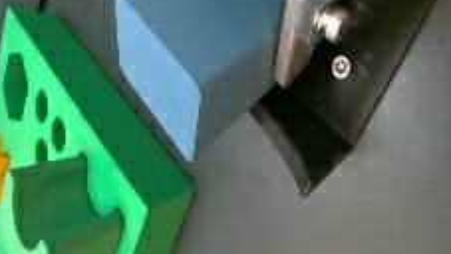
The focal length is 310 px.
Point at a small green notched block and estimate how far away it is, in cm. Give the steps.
Position in the image: (86, 223)
Edges: (9, 171), (193, 191)
Size in the image = √((193 − 9)² + (191 − 171)²) = 185 px
Actual size ≈ 12.0 cm
Distance = focal length × actual size ÷ size in the image = 310 × 12.0 ÷ 185 = 20.1 cm
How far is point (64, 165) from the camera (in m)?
0.22
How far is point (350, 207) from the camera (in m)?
0.18
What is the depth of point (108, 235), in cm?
20.0
